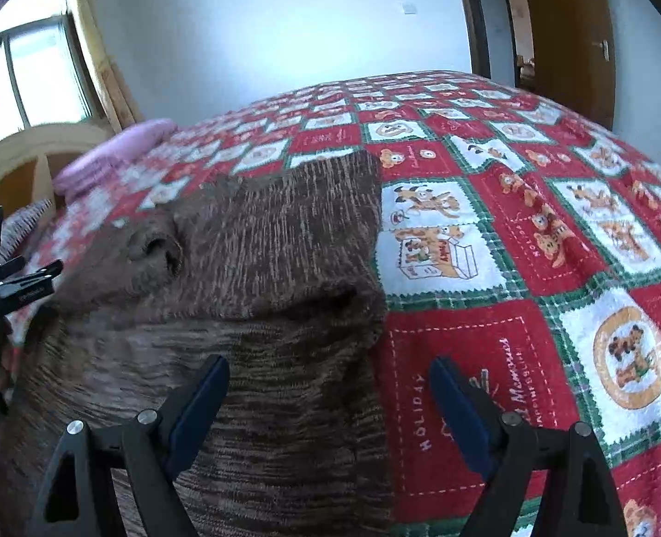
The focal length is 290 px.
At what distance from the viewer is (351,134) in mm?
347

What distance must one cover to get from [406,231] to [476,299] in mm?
71

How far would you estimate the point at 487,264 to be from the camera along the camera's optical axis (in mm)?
147

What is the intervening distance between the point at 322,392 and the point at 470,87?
0.765m

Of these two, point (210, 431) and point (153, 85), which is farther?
point (153, 85)

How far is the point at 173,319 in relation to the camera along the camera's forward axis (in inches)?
6.33

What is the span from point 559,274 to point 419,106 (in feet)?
1.379

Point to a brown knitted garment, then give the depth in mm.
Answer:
(269,295), 154 mm

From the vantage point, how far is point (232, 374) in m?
0.122

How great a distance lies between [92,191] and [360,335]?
1.153 metres

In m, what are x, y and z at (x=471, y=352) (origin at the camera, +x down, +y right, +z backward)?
(0.037, 0.064, -0.112)

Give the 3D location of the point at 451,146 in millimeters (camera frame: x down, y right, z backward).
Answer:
(-137, 135, -275)

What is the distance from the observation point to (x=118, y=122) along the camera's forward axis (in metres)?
1.175

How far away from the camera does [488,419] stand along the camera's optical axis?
0.211ft

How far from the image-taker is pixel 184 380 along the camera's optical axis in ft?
0.409

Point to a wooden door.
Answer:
(570, 46)

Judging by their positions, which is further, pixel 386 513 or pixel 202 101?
pixel 202 101

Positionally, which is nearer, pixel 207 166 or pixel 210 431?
pixel 210 431

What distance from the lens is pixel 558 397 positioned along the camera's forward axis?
3.24 inches
